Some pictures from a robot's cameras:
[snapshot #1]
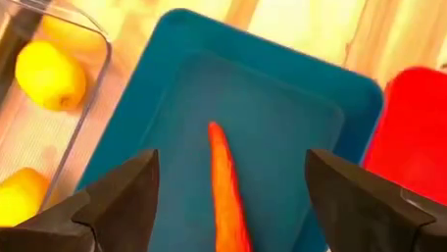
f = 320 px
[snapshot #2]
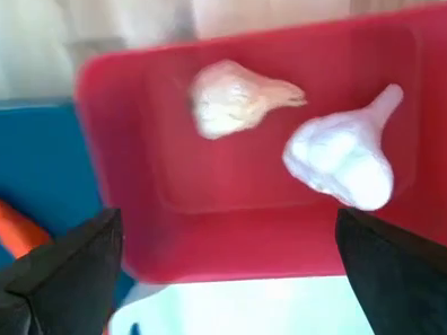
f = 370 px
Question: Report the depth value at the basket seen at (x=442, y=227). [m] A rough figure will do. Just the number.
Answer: 0.20

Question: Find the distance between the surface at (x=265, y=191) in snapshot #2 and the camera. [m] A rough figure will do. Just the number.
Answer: 0.25

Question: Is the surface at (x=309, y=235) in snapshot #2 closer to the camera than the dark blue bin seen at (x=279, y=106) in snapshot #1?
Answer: yes

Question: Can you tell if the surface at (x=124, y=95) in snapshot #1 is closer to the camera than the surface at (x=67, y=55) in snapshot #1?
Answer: yes

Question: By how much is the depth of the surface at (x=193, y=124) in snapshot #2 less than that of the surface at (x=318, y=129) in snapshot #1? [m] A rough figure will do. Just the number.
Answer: 0.07

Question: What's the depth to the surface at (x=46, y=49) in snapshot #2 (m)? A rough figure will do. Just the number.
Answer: 0.22

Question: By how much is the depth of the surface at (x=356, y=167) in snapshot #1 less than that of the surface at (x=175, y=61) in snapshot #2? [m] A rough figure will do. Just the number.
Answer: 0.13

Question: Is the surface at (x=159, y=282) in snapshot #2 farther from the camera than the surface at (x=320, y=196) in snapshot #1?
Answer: yes

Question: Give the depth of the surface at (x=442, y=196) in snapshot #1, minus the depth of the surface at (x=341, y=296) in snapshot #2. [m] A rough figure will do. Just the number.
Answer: -0.05

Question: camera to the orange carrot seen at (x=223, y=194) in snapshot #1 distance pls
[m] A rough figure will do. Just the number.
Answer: 0.27

